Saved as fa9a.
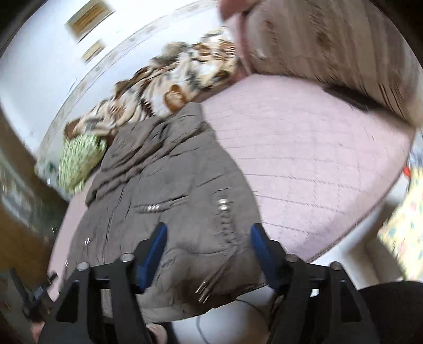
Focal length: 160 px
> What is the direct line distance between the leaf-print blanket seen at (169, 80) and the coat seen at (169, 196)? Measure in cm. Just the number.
63.5
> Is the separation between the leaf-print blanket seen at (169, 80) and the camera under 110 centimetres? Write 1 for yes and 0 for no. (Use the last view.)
1
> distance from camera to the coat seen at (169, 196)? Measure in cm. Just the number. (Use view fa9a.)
24.9
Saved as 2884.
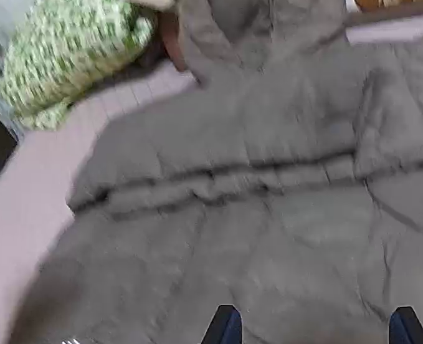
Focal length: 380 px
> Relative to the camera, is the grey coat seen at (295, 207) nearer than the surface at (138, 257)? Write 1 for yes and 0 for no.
1
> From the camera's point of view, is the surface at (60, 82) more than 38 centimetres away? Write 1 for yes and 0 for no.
1
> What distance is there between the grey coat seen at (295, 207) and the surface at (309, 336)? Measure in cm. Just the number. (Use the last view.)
12.0
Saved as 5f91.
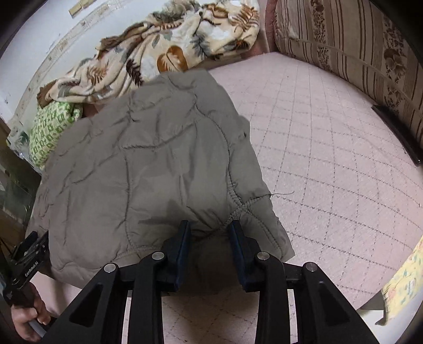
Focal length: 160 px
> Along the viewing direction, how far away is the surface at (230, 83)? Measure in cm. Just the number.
34.7
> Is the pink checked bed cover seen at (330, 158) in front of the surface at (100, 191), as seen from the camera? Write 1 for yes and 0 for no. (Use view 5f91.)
0
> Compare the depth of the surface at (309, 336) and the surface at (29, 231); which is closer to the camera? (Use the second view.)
surface at (309, 336)
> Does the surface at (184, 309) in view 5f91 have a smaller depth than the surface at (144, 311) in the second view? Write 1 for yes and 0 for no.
1
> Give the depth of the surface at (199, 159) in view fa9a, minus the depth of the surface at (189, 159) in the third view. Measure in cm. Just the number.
14.0
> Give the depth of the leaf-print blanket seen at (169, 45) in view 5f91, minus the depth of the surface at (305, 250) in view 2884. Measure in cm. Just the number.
12.4
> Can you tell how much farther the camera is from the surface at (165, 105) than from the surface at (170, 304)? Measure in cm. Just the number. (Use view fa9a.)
51.7
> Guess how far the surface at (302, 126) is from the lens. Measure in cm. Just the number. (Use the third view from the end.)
24.6
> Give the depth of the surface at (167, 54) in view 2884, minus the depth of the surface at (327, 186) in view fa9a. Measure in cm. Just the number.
65.4
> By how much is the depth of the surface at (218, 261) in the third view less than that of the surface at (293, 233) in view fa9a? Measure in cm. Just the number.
4.7
